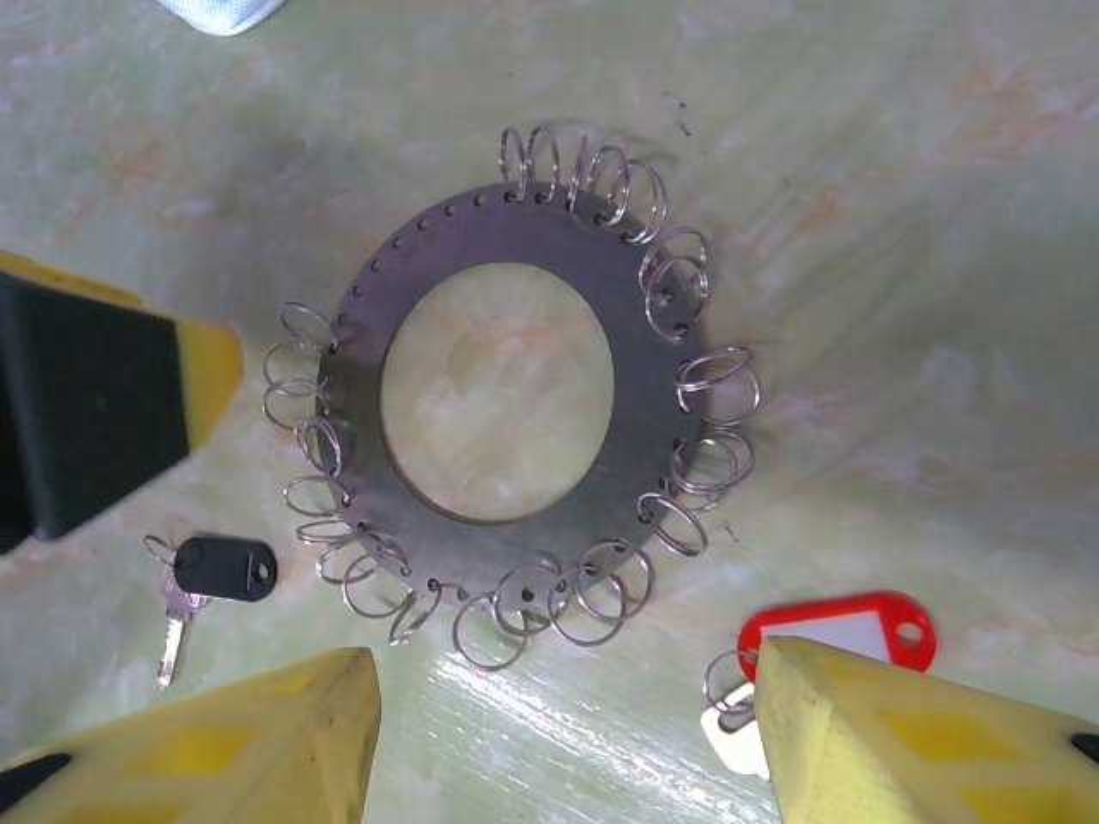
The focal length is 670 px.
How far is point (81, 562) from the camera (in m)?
0.287
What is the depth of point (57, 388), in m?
0.142
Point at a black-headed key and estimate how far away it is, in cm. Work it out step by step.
Position in the image: (215, 565)
Edges: (221, 598), (229, 537)
Span in the image = √((229 - 221)² + (598 - 537)²) = 62 px
True span ≈ 2.3 cm
Distance = focal length × true span / span in the image = 670 × 2.3 / 62 = 24.9 cm
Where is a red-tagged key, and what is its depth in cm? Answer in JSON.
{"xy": [886, 627], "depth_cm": 17.0}
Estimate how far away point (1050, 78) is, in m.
0.170
